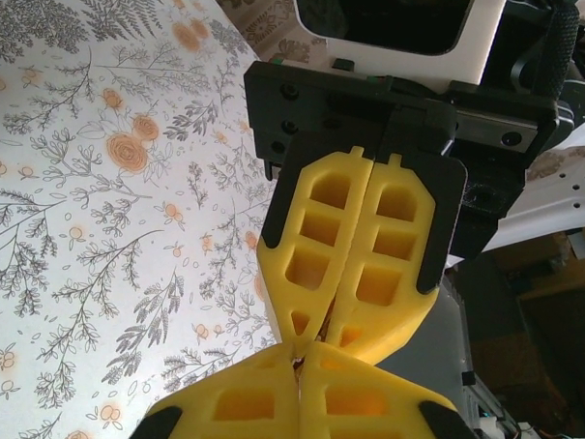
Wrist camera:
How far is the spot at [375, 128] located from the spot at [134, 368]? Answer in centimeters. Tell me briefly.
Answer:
Measured point to point, the spot at [375, 128] and the spot at [134, 368] are 26 cm apart.
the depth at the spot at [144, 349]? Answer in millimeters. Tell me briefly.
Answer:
The z-distance from the camera to the spot at [144, 349] is 292 mm.
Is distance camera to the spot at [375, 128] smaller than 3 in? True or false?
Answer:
false
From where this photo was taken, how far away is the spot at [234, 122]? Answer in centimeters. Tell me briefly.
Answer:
The spot at [234, 122] has a depth from the camera of 50 cm.
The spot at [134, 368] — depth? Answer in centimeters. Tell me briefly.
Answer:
Along the camera's viewing axis, the spot at [134, 368] is 28 cm out.
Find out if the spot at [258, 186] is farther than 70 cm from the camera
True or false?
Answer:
false
